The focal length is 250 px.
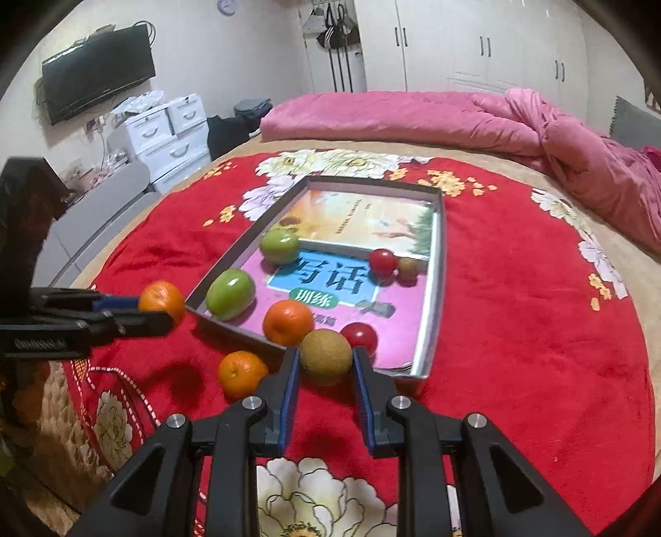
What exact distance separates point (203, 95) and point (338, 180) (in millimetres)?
2108

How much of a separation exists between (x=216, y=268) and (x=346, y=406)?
19.5 cm

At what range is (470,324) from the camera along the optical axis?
0.203m

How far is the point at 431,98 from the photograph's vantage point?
0.823 meters

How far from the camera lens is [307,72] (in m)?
2.448

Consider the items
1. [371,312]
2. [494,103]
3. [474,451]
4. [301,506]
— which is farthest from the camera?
[494,103]

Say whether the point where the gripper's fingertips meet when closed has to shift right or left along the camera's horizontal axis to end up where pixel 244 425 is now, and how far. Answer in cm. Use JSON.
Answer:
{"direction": "left", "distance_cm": 2.6}

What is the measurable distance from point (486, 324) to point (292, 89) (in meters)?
3.448

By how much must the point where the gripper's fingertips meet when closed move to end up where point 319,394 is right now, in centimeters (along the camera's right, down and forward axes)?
(-0.7, 4.5, 5.6)

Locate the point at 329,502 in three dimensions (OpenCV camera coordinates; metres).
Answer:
(0.001, 0.143, 0.125)

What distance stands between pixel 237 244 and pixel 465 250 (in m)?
0.273

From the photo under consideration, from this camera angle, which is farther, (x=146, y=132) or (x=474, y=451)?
(x=146, y=132)

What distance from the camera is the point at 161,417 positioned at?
17.4cm

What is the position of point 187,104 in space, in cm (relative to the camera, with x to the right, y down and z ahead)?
(-84.7, -111.3, 104.8)

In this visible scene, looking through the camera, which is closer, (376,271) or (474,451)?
(474,451)

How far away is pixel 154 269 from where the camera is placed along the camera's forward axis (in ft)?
1.077

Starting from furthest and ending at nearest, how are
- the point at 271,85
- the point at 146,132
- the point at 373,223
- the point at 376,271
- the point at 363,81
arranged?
the point at 363,81 → the point at 271,85 → the point at 146,132 → the point at 373,223 → the point at 376,271

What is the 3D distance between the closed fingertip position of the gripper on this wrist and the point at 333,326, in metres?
0.094

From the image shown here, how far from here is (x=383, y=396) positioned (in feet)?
0.266

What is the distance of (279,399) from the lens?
7.9 centimetres

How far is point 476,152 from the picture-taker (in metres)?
0.547

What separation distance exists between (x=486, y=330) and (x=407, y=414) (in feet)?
0.573

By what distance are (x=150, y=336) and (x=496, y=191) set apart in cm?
49.8

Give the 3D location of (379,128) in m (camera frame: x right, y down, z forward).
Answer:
(0.146, -0.454, 0.604)

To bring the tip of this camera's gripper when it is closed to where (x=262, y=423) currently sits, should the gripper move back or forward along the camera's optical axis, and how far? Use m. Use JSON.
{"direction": "back", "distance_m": 0.060}

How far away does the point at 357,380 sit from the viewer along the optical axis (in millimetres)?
93
